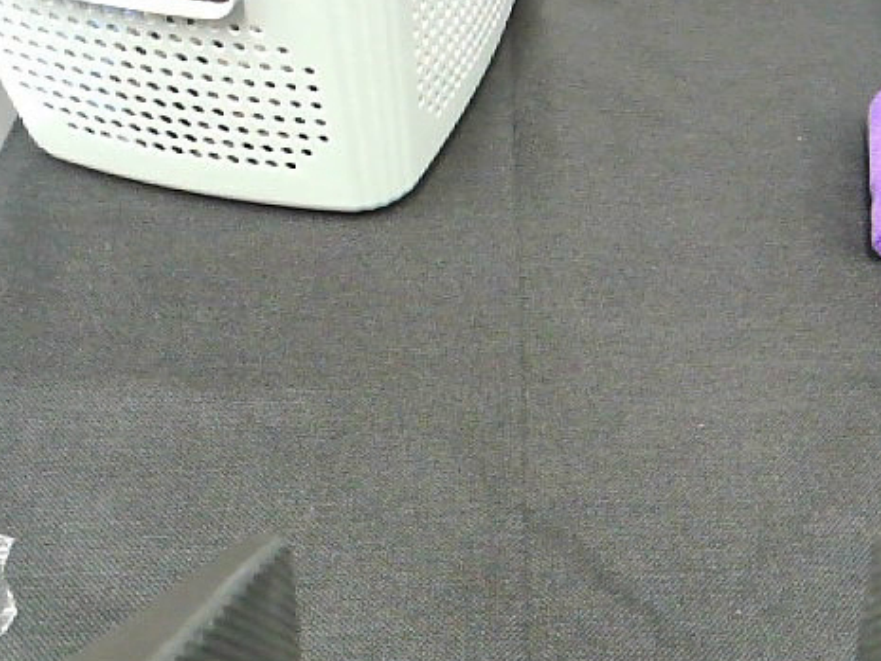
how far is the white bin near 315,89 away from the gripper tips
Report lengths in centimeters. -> 39.1
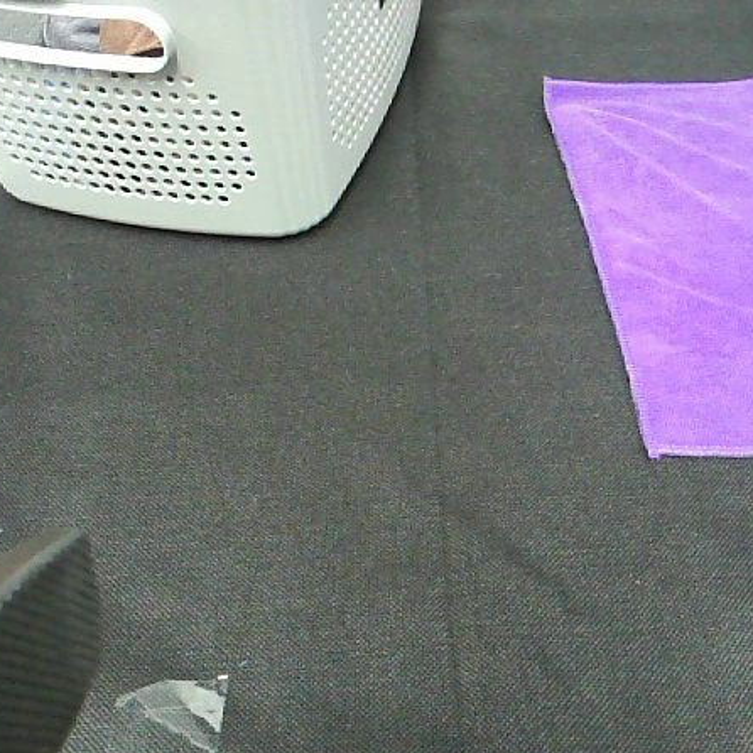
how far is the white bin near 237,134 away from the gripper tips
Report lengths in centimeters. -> 38.5
